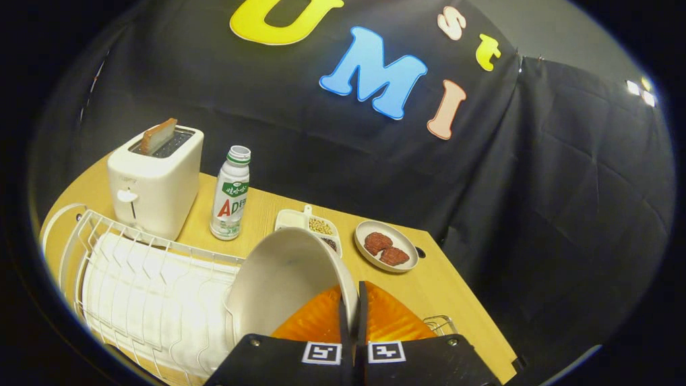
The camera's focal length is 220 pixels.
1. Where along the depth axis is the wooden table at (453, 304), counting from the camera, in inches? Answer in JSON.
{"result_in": 18.2}
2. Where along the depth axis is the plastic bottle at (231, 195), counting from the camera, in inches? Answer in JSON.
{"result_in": 11.9}
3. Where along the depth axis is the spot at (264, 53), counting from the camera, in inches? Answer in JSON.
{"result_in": 18.5}
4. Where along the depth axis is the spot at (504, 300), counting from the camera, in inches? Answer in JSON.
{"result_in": 26.8}
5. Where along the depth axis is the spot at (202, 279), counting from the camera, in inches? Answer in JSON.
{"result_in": 10.4}
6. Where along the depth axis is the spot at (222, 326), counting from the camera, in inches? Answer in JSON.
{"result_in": 8.5}
